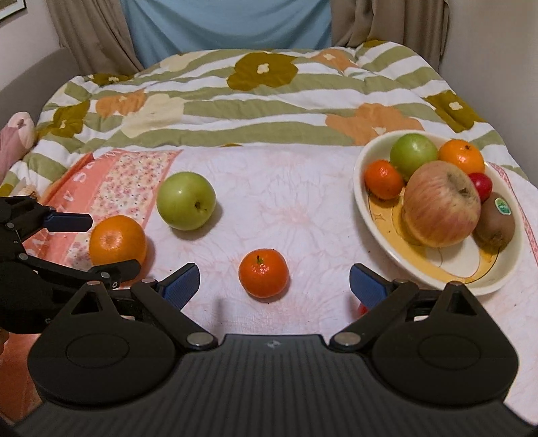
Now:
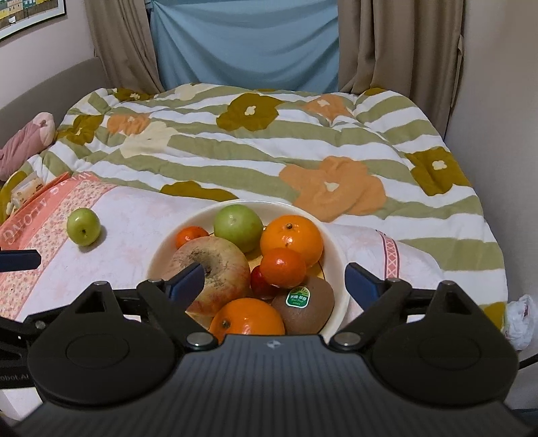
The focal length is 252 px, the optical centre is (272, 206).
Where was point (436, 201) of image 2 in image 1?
[464, 137]
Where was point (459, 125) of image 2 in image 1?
[451, 71]
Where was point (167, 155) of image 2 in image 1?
[184, 124]
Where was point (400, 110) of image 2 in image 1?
[406, 58]
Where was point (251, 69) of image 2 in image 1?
[237, 33]
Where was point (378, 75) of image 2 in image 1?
[375, 28]
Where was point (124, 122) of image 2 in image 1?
[116, 103]
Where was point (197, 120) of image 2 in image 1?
[205, 85]
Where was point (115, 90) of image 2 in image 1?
[91, 76]
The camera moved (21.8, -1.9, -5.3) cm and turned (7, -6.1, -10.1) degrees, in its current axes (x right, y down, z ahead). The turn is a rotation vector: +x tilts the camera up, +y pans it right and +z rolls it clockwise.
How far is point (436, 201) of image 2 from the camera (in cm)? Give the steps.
In image 1: (464, 137)
Lens distortion: too large to triangulate
Depth ≈ 56.5 cm
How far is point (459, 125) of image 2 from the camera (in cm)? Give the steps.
In image 1: (451, 71)
Lens distortion: too large to triangulate
Depth ≈ 94.1 cm
